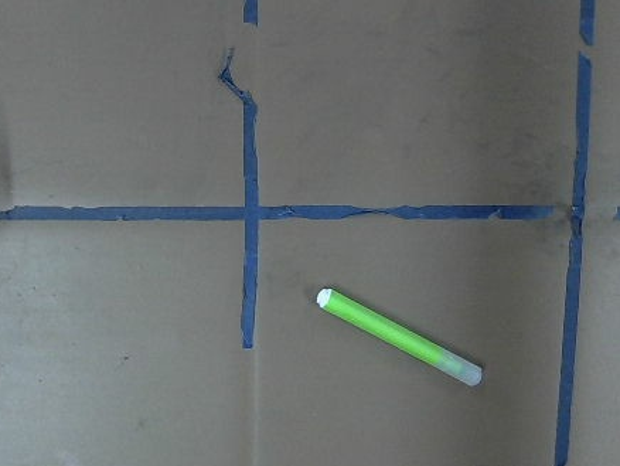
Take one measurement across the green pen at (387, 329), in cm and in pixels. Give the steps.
True size ≈ 13.5 cm
Edges: (319, 294), (481, 379)
Apparent size = sqrt((481 - 319)^2 + (379 - 294)^2) = 183 px
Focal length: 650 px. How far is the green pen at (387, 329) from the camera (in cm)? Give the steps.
Distance from the camera = focal length * true size / apparent size = 650 * 13.5 / 183 = 48.0 cm
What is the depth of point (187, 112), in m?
0.47
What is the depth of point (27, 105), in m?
0.47
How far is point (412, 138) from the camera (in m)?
0.47
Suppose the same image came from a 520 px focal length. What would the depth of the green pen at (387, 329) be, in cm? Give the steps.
Distance from the camera = focal length * true size / apparent size = 520 * 13.5 / 183 = 38.4 cm
